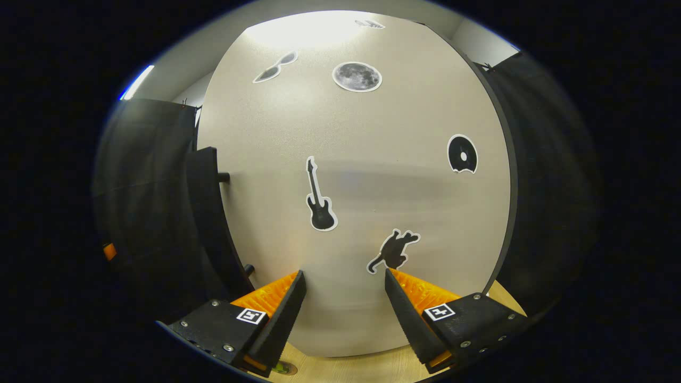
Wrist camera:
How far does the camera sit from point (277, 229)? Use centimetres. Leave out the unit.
14.0
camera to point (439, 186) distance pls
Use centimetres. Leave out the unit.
15.3
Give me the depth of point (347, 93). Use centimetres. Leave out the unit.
13.7
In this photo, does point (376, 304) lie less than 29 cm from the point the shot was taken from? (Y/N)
Y
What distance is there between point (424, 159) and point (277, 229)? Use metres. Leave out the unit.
0.154
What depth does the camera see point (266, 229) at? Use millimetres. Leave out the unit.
139
